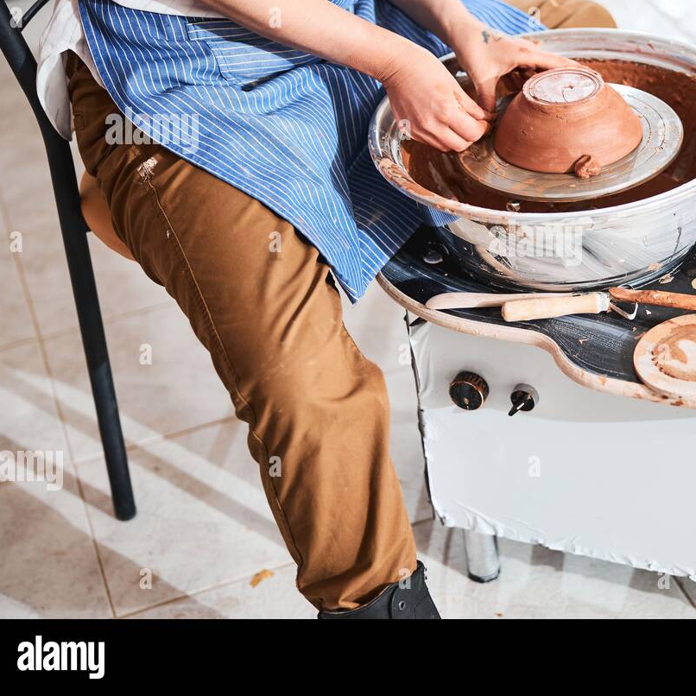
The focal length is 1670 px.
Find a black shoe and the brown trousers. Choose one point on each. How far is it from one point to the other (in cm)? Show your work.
Black shoe: pixel (395, 602), depth: about 180.8 cm
Brown trousers: pixel (273, 340), depth: about 173.5 cm
Difference across the image: about 31.1 cm
Depth difference = 180.8 - 173.5 = 7.3 cm
Distance = sqrt(difference across the image^2 + depth difference^2) = sqrt(31.1^2 + 7.3^2) = 31.9 cm
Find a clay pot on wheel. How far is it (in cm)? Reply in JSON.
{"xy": [567, 124], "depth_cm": 179.1}
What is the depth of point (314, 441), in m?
1.74
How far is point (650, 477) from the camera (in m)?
1.85
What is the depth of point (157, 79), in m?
1.80
